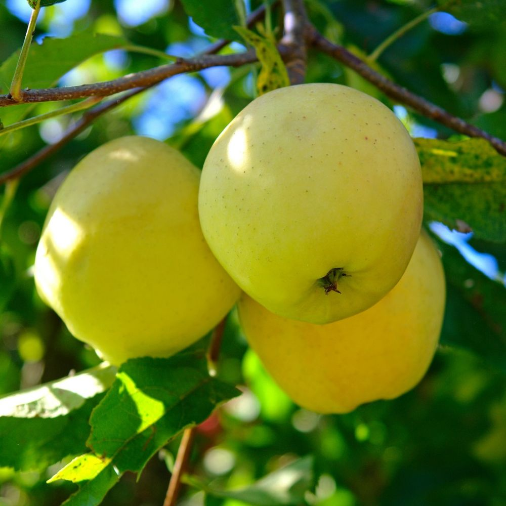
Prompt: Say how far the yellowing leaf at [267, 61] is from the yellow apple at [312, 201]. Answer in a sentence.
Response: The distance separating the yellowing leaf at [267, 61] and the yellow apple at [312, 201] is roughly 8.0 cm.

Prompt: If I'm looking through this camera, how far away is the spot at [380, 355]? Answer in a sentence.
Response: Looking through the camera, the spot at [380, 355] is about 34.3 cm away.

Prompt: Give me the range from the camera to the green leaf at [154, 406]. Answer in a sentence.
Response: Relative to the camera, the green leaf at [154, 406] sits at a depth of 33.2 cm.

